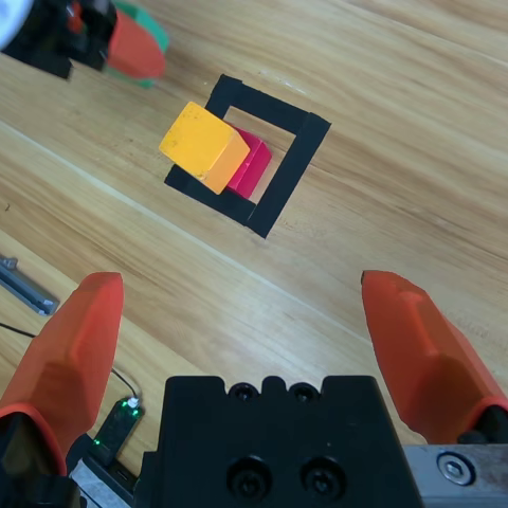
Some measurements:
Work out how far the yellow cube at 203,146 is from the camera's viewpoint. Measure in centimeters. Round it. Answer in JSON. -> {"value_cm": 26}
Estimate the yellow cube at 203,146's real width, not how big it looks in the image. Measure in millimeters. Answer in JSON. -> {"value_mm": 52}
